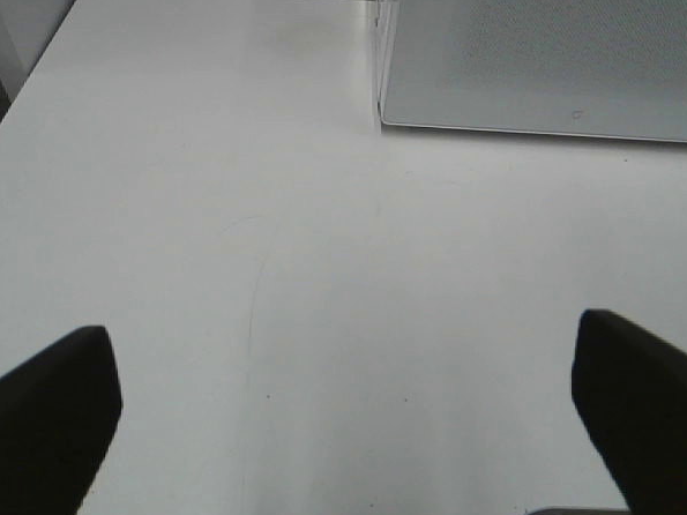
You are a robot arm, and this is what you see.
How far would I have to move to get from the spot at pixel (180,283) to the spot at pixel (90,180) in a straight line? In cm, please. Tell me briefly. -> roughly 13.9 cm
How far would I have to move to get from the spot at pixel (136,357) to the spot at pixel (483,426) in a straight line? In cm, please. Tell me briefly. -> roughly 23.7 cm
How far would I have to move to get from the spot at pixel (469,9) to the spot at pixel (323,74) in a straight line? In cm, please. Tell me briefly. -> roughly 20.4 cm
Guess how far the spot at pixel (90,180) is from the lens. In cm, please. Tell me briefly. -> It's roughly 49.1 cm from the lens.
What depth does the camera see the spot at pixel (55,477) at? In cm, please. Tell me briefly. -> Approximately 10.0 cm.
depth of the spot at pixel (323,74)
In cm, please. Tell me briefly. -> Roughly 60.3 cm.
